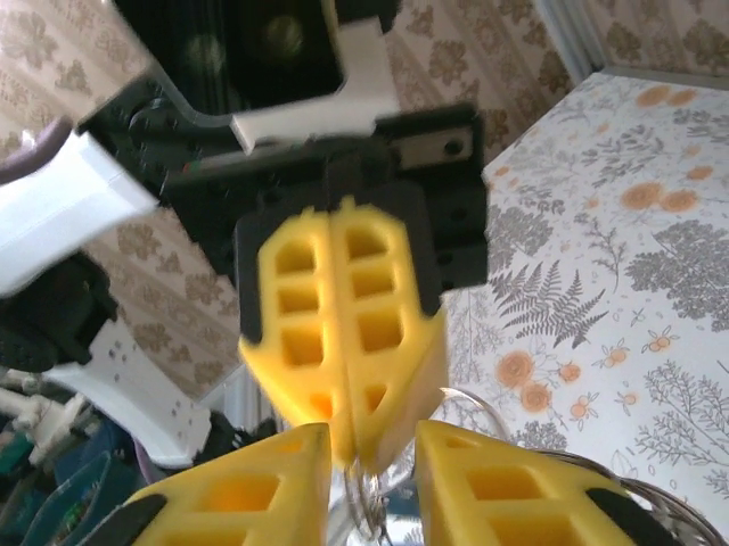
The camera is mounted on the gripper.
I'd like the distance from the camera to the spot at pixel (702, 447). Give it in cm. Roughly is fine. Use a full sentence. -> From the lens, the spot at pixel (702, 447) is about 31 cm away.
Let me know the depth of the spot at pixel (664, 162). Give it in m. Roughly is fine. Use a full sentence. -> Along the camera's viewing axis, the spot at pixel (664, 162) is 0.49 m out.
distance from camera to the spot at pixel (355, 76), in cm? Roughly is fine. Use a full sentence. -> The depth of the spot at pixel (355, 76) is 11 cm.
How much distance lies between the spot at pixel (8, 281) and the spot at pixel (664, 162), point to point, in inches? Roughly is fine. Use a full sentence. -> distance from the spot at pixel (8, 281) to the spot at pixel (664, 162) is roughly 25 in
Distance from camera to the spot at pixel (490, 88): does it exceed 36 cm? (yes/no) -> Yes.
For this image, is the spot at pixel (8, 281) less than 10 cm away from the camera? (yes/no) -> No.
